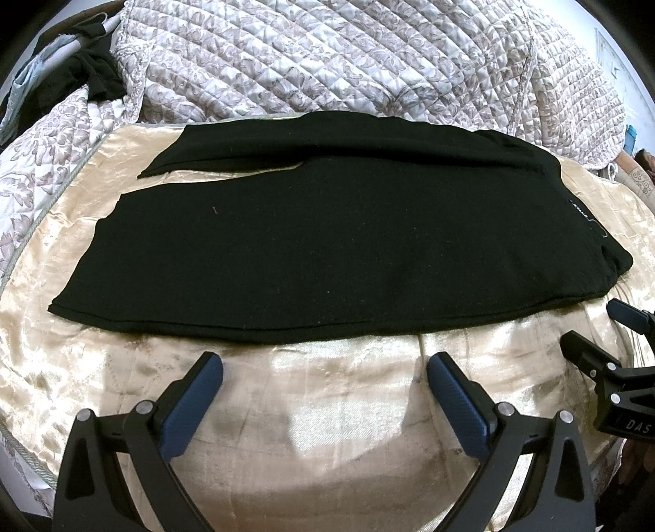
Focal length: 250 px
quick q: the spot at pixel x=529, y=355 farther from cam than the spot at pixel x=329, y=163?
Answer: nope
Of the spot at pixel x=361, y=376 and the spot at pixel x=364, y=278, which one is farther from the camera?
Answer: the spot at pixel x=364, y=278
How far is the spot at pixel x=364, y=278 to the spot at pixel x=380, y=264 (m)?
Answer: 0.014 meters
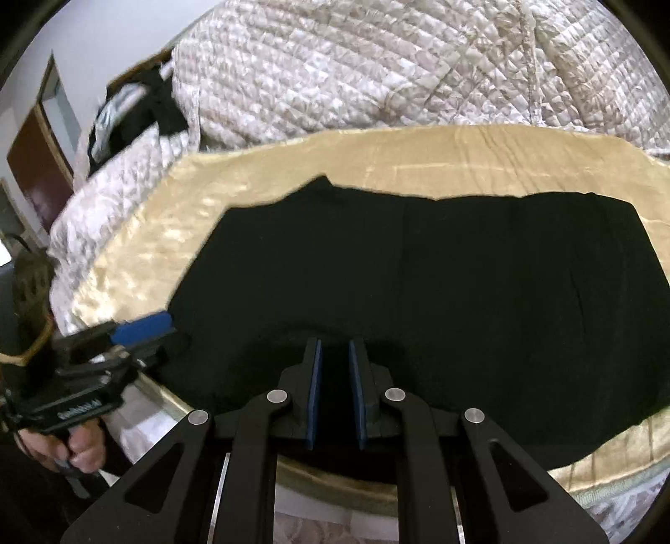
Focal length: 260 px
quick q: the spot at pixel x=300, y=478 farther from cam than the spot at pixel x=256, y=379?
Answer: nope
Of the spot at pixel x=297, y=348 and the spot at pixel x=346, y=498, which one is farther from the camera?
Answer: the spot at pixel x=297, y=348
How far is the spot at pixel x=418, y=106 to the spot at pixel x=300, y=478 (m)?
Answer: 0.510 meters
